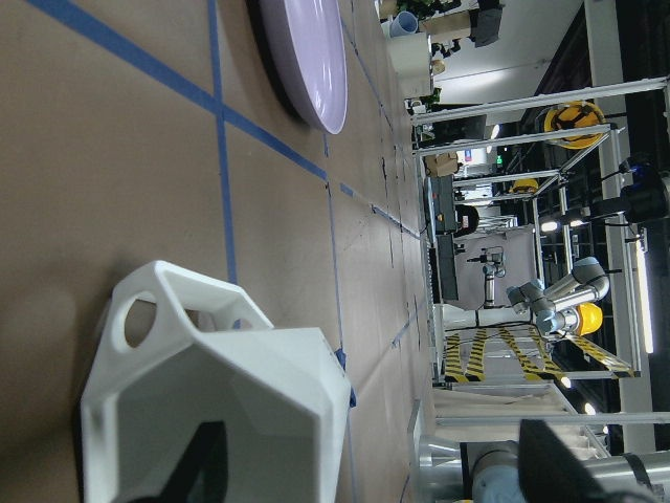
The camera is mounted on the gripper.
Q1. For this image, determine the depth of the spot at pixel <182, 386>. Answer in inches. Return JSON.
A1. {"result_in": 6}

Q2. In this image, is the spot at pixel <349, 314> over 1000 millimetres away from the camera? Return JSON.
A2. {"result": false}

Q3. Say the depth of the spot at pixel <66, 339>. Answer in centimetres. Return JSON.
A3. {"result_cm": 15}

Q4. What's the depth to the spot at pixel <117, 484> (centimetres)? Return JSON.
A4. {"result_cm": 15}

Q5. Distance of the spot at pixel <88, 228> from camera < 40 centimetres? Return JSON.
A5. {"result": true}

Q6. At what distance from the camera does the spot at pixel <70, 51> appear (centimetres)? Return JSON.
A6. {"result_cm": 16}

